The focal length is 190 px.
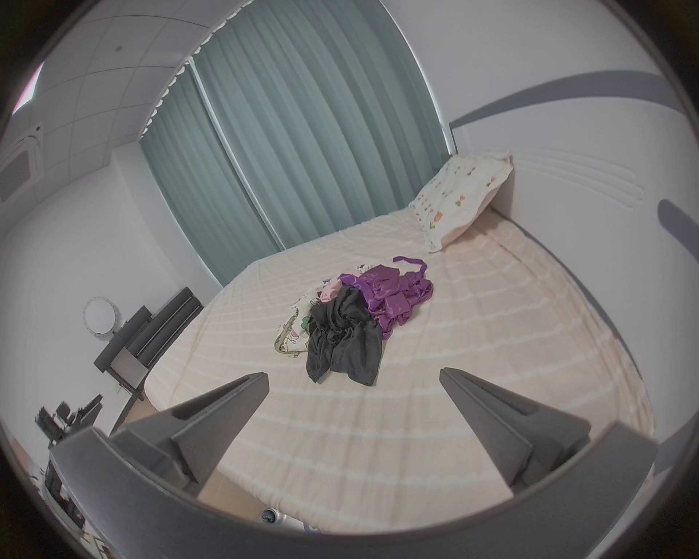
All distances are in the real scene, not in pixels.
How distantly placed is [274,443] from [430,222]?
0.886 meters

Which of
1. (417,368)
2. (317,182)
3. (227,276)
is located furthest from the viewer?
(227,276)

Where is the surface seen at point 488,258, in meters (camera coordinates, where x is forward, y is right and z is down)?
(0.505, 0.435, -0.065)

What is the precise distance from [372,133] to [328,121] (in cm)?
36.8

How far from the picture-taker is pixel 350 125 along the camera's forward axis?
1212 mm

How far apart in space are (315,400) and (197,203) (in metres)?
2.694

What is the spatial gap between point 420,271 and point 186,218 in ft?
9.998

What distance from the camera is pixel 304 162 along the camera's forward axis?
1.451m

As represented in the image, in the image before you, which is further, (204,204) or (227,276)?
(227,276)

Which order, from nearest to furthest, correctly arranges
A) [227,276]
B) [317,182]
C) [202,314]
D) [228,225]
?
1. [202,314]
2. [317,182]
3. [228,225]
4. [227,276]

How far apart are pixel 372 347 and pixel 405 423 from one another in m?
0.189

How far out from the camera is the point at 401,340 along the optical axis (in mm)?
427

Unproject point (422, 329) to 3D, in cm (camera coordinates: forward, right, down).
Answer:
(42.6, 17.7, 11.8)

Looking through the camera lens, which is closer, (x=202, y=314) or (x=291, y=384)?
(x=291, y=384)

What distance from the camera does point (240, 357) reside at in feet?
2.036

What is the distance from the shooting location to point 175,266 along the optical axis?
2.079 m

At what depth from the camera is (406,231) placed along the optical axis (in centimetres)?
90.6

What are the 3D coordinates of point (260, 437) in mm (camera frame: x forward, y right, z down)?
(336, -207, 370)

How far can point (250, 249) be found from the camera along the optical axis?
2164mm

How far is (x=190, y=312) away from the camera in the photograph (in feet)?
7.207

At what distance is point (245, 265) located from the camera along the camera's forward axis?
7.727 feet

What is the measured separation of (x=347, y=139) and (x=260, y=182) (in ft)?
3.088

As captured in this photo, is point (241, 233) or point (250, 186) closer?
point (250, 186)
